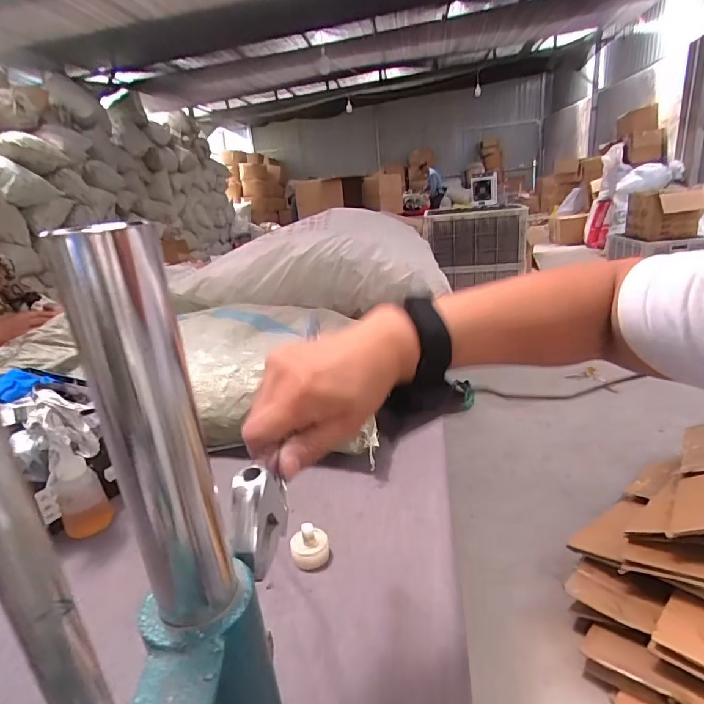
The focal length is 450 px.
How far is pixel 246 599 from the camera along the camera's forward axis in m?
0.172

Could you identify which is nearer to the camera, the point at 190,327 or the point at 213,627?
the point at 213,627

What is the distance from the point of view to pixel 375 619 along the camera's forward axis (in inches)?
15.45

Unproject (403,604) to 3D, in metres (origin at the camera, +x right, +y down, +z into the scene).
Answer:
(0.046, 0.225, 0.405)

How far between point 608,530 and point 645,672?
33.4cm

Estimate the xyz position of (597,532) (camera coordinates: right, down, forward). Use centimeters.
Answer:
(65.3, 48.0, 120.6)

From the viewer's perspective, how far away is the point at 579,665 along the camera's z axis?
103.1 centimetres

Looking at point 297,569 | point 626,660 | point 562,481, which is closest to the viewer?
point 297,569

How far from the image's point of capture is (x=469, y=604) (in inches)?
48.16

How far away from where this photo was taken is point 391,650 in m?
0.366

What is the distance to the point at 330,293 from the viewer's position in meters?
1.221

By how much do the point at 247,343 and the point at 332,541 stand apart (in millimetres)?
441

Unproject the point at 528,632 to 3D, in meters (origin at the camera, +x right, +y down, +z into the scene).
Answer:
(0.439, 0.695, 1.127)

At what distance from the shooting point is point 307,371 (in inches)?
10.74

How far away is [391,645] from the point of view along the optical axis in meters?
0.370

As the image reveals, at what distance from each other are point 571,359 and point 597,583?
3.428ft

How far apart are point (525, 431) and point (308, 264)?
1032 millimetres

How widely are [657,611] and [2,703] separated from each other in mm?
1209

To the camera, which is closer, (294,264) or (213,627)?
(213,627)

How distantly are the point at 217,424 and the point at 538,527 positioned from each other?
123.1cm

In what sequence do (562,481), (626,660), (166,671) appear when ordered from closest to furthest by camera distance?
(166,671), (626,660), (562,481)

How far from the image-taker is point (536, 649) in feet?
3.550
